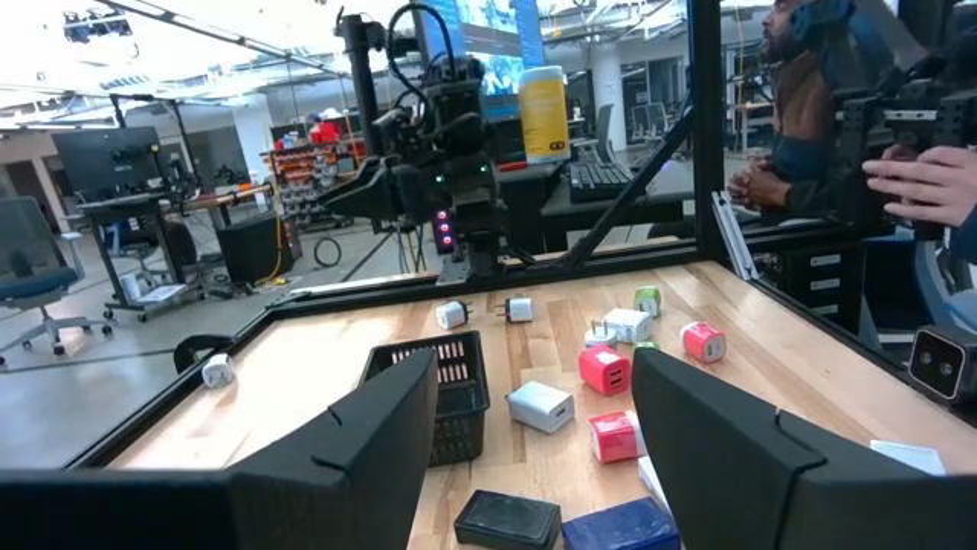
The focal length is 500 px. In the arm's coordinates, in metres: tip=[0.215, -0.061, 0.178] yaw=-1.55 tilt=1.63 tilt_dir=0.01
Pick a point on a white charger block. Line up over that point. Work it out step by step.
White charger block: pixel (541, 405)
Going straight down, the gripper lands: below the picture
Gap right in the picture ≈ 0.007 m
Gap up in the picture ≈ 0.272 m
Picture right, in the arm's axes = (cos(yaw), sin(yaw)) = (cos(-1.55), sin(-1.55)) = (0.021, -1.000)
Picture up, in the arm's axes = (-sin(yaw), cos(yaw)) = (1.000, 0.021)
Move = gap right · picture right + gap up · picture up = 0.007 · (0.021, -1.000) + 0.272 · (1.000, 0.021) = (0.272, -0.001) m
Target = tip + move = (0.215, -0.061) + (0.272, -0.001) = (0.487, -0.062) m
Length of the move = √(0.272² + (-0.001)²) = 0.272 m
Lined up before moving (within 0.02 m)? 0.272 ≥ 0.02, so no
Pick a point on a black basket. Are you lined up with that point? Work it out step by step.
Black basket: pixel (469, 433)
Going straight down, the gripper lands: below the picture
Gap right in the picture ≈ -0.053 m
Gap up in the picture ≈ 0.242 m
Picture right, in the arm's axes = (cos(yaw), sin(yaw)) = (cos(-1.55), sin(-1.55)) = (0.021, -1.000)
Picture up, in the arm's axes = (-sin(yaw), cos(yaw)) = (1.000, 0.021)
Move = gap right · picture right + gap up · picture up = -0.053 · (0.021, -1.000) + 0.242 · (1.000, 0.021) = (0.241, 0.058) m
Target = tip + move = (0.215, -0.061) + (0.241, 0.058) = (0.456, -0.003) m
Length of the move = √(0.241² + 0.058²) = 0.248 m
Lined up (within 0.02 m)? 0.248 ≥ 0.02, so no
